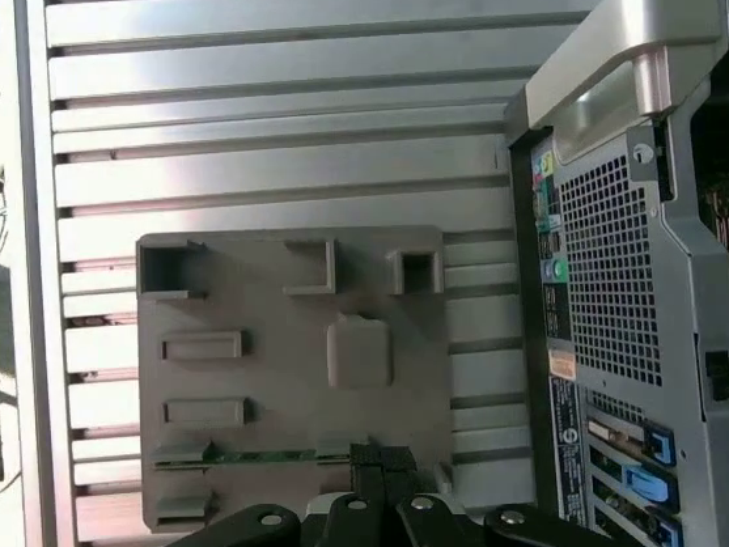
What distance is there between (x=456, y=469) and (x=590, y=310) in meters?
0.15

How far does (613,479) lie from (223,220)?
30.6cm

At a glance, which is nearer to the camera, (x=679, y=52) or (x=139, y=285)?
(x=679, y=52)

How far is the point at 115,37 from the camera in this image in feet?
1.21

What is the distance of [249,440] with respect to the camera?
359 mm

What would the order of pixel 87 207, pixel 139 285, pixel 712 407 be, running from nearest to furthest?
1. pixel 712 407
2. pixel 139 285
3. pixel 87 207

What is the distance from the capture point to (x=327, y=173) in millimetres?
374

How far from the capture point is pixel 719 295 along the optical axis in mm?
212

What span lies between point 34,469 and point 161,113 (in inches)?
10.60

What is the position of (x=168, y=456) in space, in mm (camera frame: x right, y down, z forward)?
(-130, 121, 338)

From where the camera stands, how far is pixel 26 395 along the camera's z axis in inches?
14.05

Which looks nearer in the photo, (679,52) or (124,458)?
(679,52)

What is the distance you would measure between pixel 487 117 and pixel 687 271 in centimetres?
20.8

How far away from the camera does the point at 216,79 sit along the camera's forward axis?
0.37m

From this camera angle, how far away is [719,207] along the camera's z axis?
0.37 metres

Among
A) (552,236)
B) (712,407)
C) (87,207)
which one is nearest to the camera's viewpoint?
(712,407)

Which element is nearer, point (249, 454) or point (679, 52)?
point (679, 52)

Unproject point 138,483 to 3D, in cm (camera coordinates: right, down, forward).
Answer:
(-16.1, 14.9, 36.2)

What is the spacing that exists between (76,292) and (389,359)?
0.26 meters

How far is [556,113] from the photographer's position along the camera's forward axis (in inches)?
11.90

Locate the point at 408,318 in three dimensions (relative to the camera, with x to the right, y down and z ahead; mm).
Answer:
(31, 32, 369)

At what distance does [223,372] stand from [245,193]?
0.13 m

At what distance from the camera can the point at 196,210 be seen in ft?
1.21
